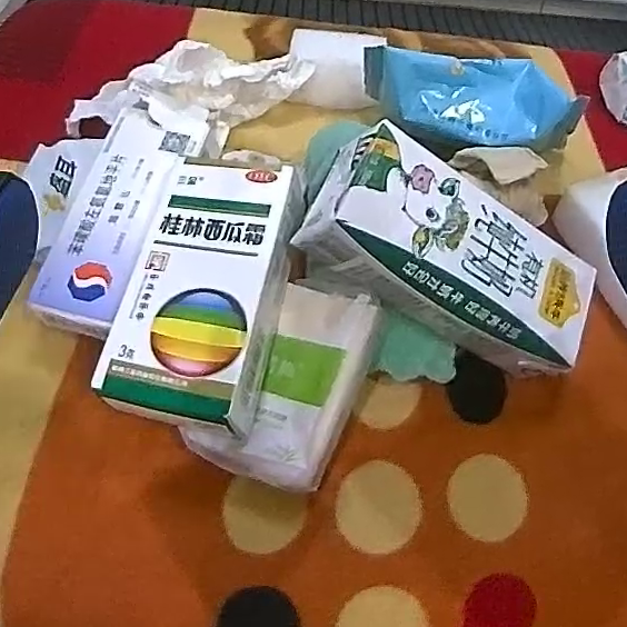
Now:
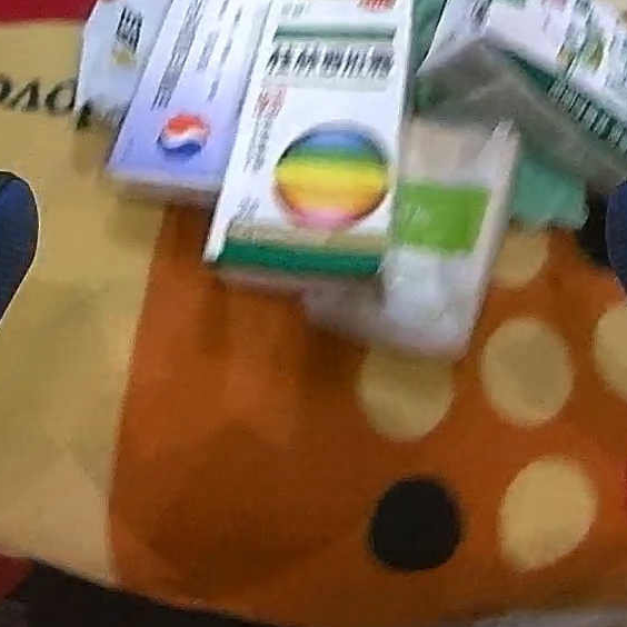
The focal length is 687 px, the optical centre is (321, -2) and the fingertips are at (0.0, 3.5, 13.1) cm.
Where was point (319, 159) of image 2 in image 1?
[188, 315]
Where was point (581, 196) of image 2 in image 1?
[451, 354]
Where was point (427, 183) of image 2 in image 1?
[295, 340]
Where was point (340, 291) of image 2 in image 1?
[203, 427]
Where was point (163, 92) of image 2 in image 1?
[78, 240]
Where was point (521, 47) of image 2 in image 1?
[374, 231]
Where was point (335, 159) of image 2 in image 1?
[201, 317]
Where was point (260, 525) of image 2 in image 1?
[126, 606]
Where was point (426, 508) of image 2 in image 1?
[269, 614]
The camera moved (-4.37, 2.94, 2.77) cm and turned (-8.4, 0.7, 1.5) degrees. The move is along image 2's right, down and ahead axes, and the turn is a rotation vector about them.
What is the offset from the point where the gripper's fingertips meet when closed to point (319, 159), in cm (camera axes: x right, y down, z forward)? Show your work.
Match in image 1: (188, 315)
Lens distortion: too large to triangulate
Depth ≈ 19.8 cm
Right of the camera = (x − centre x) × depth / focal length = (319 − 321) × 19.8 / 687 = -0.1 cm
Down from the camera = (y − centre y) × depth / focal length = (159 − (-2)) × 19.8 / 687 = 4.6 cm
From the fingertips = (right, down, depth) − fingertips = (-0.1, 4.6, 19.8) − (0.0, 3.5, 13.1) = (-0.1, 1.1, 6.7) cm
Between the fingers? no
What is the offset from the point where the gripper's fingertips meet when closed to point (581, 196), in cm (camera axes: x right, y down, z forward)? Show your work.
Match in image 1: (451, 354)
Lens distortion: large, but it has little effect on this depth
Corrected for the turn = (451, 354) rotated by (8.4, -0.7, -1.5) degrees = (442, 231)
Shift in x = 442 − 581 = -139 px
Pixels from centre = 442 − 321 = 121 px
Depth = (focal length × move right − pixels from centre × move ahead) / shift = (687 × (-4.37) − 121 × 2.77) / (-139) = (-3002.19 − 335.17) / (-139) = -3337.36 / (-139) = 24.0 cm
Right of the camera ≈ 9.9 cm
Down from the camera ≈ 7.5 cm
From the fingertips = (right, down, depth) − fingertips = (9.9, 7.5, 24.0) − (0.0, 3.5, 13.1) = (9.9, 4.0, 10.9) cm
Between the fingers? no
